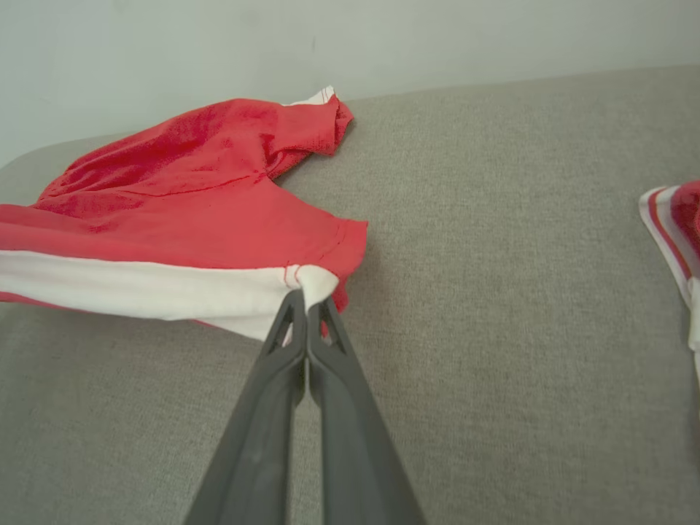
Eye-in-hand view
From where the camera stands, is the spot at (607, 205) or the spot at (623, 97) closer? Use a full sentence. Of the spot at (607, 205) and the spot at (623, 97), the shallower in depth is the spot at (607, 205).
From where the camera stands, is the garment @ (203, 168) or the spot at (170, 311) closer? Use a full sentence. Of the garment @ (203, 168) and the spot at (170, 311), the shallower in depth is the spot at (170, 311).
From where the camera stands, is the spot at (342, 181) or the spot at (558, 454) closer? Use a full sentence. Of the spot at (342, 181) and the spot at (558, 454), the shallower in depth is the spot at (558, 454).
From where the camera stands, is the spot at (475, 444) or the spot at (65, 443) closer? Use a full sentence. Of the spot at (475, 444) and the spot at (65, 443), the shallower in depth is the spot at (475, 444).
What's the spatial distance between the garment @ (203, 168) and the spot at (65, 443)? Use a full sentence. As the crow flies, the garment @ (203, 168) to the spot at (65, 443) is 22.8 cm.
Compute the norm of the vector from the spot at (342, 181) to the spot at (170, 311). Use a full sentence. The direct distance between the spot at (342, 181) and the spot at (170, 311) works out to 16.1 cm.
What distance is there between the spot at (623, 97) and the spot at (607, 205)? Use a full sentence. The real-world distance between the spot at (623, 97) and the spot at (607, 205) is approximately 12.4 cm.
